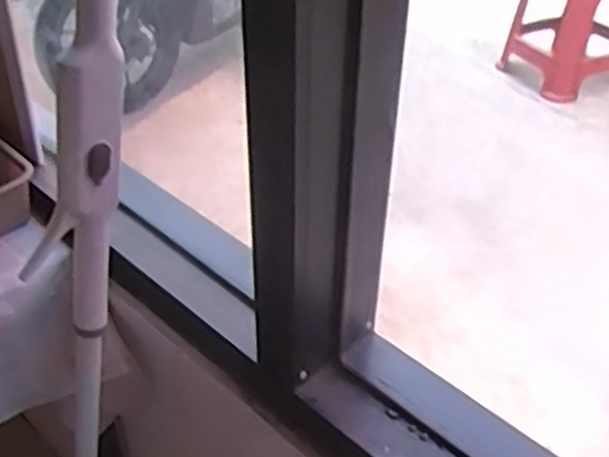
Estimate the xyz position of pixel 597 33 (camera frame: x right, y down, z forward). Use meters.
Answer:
(0.947, -0.631, 2.628)

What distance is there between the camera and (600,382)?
1685 mm

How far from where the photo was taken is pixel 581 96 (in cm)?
271.0

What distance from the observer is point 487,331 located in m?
1.78

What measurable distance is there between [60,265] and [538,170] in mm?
1768

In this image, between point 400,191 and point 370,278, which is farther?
point 400,191

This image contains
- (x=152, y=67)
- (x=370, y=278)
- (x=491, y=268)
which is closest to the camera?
(x=370, y=278)

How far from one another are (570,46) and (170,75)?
133.0 centimetres

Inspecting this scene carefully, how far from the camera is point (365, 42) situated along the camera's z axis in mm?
457

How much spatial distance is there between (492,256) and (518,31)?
41.95 inches

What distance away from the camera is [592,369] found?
1.71 meters

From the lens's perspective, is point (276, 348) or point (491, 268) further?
point (491, 268)

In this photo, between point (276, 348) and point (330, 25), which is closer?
point (330, 25)

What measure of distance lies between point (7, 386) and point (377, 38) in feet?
1.80

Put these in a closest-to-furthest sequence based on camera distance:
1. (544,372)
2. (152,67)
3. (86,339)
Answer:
(86,339) → (544,372) → (152,67)

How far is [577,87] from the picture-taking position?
270.2 cm

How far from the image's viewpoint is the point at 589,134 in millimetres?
2528

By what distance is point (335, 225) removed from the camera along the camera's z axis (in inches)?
21.22

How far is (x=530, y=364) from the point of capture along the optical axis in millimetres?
1712

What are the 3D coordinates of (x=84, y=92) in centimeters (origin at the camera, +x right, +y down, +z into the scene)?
(-15.6, -9.6, 52.8)

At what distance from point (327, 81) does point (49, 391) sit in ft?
1.70

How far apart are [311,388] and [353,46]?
27.6 cm

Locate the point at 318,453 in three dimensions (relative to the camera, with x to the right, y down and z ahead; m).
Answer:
(0.012, 0.185, 0.614)
